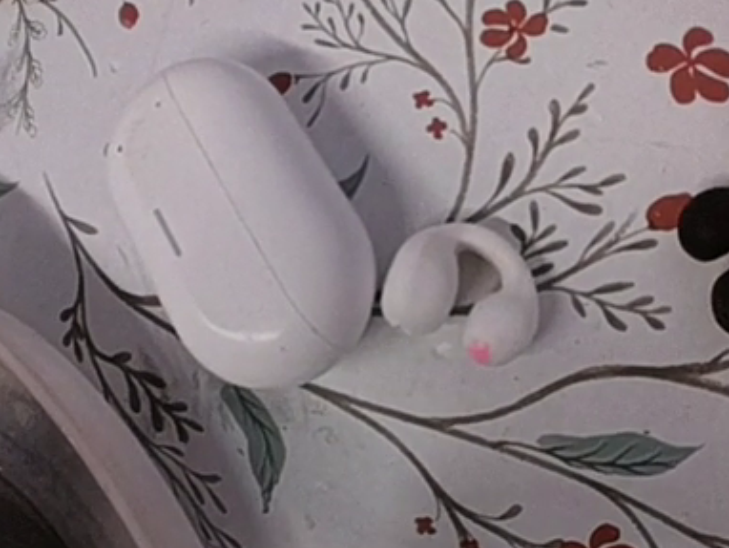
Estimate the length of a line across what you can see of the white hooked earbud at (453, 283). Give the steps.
Real size ≈ 2.6 cm
Opposite edges: (394, 258), (536, 318)
Apparent size = √((536 − 394)² + (318 − 258)²) = 154 px
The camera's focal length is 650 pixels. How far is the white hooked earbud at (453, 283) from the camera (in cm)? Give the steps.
Depth = focal length × real size ÷ apparent size = 650 × 2.6 ÷ 154 = 11.0 cm
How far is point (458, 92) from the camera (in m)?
0.12
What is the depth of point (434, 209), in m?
0.12
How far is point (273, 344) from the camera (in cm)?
10.4
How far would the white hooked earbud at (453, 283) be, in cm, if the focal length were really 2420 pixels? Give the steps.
Depth = focal length × real size ÷ apparent size = 2420 × 2.6 ÷ 154 = 40.9 cm
